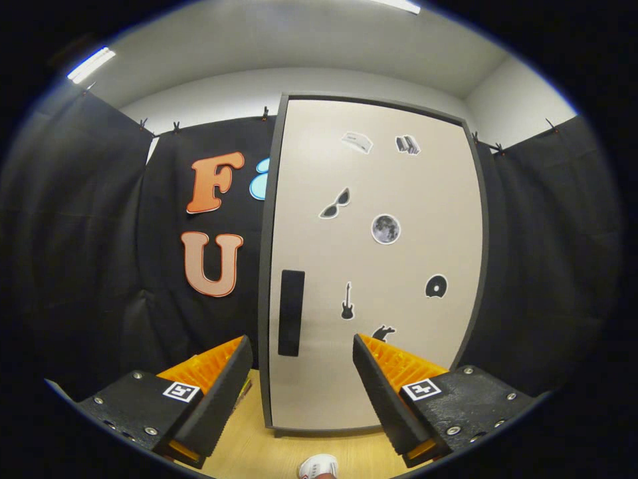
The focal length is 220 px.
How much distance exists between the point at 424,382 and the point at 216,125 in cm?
128.8

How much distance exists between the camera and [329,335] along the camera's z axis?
291 mm

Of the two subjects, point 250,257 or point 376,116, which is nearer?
point 376,116

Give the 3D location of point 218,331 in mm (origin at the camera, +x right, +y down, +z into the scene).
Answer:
(-426, 451, 783)

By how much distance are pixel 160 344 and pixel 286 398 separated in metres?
0.87

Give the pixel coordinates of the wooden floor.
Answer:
(266,452)

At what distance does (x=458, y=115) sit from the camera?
1.35 metres

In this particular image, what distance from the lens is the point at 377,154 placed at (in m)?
0.31

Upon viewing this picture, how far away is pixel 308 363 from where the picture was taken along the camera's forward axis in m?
0.29

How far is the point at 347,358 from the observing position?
0.948 ft

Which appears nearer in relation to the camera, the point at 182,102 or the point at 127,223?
the point at 127,223

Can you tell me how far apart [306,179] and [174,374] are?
11.77 inches

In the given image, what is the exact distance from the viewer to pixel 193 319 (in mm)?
789

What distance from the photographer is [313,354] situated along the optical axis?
28.9 centimetres

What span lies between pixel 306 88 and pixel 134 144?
47.17 inches

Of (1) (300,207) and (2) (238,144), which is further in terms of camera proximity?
(2) (238,144)

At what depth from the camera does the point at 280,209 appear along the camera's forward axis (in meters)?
0.30

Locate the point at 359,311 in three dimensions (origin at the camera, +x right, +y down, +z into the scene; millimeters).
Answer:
(59, 116, 293)
